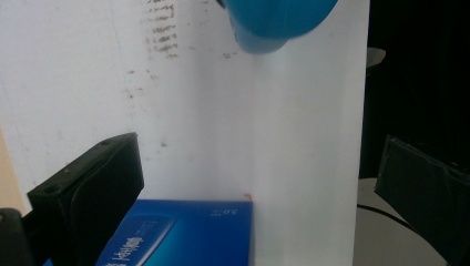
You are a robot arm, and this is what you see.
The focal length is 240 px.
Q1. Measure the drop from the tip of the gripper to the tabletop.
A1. 19.2 centimetres.

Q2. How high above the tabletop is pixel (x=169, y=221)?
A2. 5.2 centimetres.

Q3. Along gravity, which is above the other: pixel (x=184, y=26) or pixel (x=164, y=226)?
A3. Pixel (x=164, y=226).

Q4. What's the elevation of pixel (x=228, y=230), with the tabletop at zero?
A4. 6.5 centimetres.

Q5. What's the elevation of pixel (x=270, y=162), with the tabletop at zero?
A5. 0.0 centimetres.

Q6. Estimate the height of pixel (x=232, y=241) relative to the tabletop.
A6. 8.3 centimetres.

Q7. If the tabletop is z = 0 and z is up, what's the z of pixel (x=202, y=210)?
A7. 2.5 centimetres.

